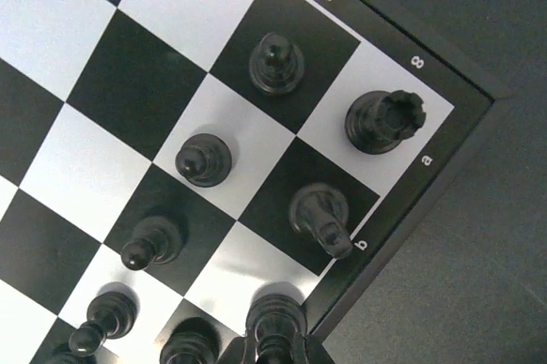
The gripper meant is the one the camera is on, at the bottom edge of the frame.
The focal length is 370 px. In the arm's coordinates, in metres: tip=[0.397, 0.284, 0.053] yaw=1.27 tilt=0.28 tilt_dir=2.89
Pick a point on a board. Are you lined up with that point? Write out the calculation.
Board: pixel (89, 91)
Going straight down, the gripper lands at: (274, 354)
Gap right in the image ≈ -0.054 m
Gap up in the image ≈ 0.071 m
Image right, in the arm's axes = (cos(yaw), sin(yaw)) = (cos(1.27), sin(1.27)) = (0.296, 0.955)
Image up, in the arm's axes = (-sin(yaw), cos(yaw)) = (-0.955, 0.296)
Move = gap right * image right + gap up * image up = -0.054 * (0.296, 0.955) + 0.071 * (-0.955, 0.296) = (-0.084, -0.031) m
Target = tip + move = (0.397, 0.284) + (-0.084, -0.031) = (0.313, 0.253) m
Length of the move = sqrt((-0.084)^2 + (-0.031)^2) = 0.090 m
Lined up (within 0.02 m)? 0.090 >= 0.02, so no
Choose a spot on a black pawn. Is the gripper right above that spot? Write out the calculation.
Black pawn: pixel (112, 311)
Going straight down, the gripper lands at: (274, 354)
Gap right in the image ≈ -0.051 m
Gap up in the image ≈ 0.004 m
Image right, in the arm's axes = (cos(yaw), sin(yaw)) = (cos(1.27), sin(1.27)) = (0.296, 0.955)
Image up, in the arm's axes = (-sin(yaw), cos(yaw)) = (-0.955, 0.296)
Move = gap right * image right + gap up * image up = -0.051 * (0.296, 0.955) + 0.004 * (-0.955, 0.296) = (-0.019, -0.048) m
Target = tip + move = (0.397, 0.284) + (-0.019, -0.048) = (0.378, 0.236) m
Length of the move = sqrt((-0.019)^2 + (-0.048)^2) = 0.052 m
Lined up (within 0.02 m)? 0.052 >= 0.02, so no
